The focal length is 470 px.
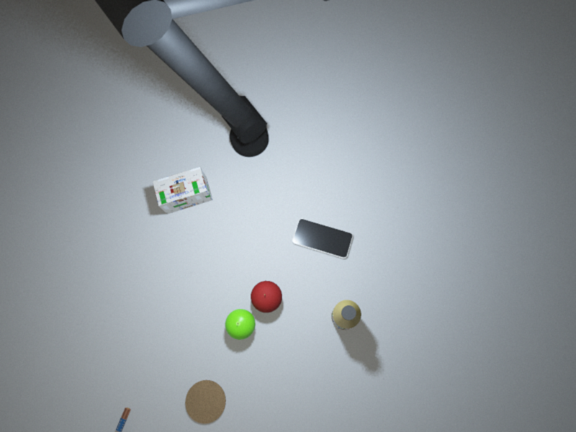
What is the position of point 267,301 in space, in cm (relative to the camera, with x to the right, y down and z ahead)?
(-4.7, 19.5, 107.7)

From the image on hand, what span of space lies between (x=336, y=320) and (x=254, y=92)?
65.9 cm

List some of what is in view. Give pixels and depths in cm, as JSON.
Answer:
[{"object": "box", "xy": [182, 190], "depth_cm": 115.0}, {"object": "phone", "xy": [322, 238], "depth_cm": 117.0}, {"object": "coaster", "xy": [205, 402], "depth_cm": 108.5}, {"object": "bottle", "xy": [345, 315], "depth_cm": 98.0}]

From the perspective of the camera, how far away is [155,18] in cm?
65.5

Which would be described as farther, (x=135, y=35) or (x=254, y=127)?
(x=254, y=127)

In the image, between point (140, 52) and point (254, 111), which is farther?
point (140, 52)

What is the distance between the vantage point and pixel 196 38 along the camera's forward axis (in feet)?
4.436

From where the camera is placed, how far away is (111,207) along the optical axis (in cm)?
122.8

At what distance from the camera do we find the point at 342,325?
1.014 m

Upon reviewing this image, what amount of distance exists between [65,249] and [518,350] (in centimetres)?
112.7

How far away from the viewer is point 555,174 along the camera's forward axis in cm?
119.4

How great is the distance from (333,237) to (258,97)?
17.41 inches

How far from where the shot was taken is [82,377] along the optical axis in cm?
111.7

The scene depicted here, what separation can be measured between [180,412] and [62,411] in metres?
0.278

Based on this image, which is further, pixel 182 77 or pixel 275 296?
pixel 275 296

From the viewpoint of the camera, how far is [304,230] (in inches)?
46.37

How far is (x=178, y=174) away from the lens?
116.1 centimetres

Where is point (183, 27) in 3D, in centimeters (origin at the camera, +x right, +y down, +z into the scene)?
(-30.1, -54.6, 136.4)
